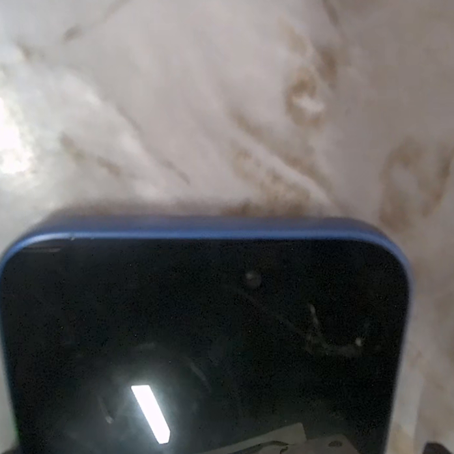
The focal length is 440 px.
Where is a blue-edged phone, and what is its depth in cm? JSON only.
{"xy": [203, 342], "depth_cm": 7.6}
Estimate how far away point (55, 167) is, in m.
0.073
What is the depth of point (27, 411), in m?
0.079
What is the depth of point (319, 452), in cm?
8.5
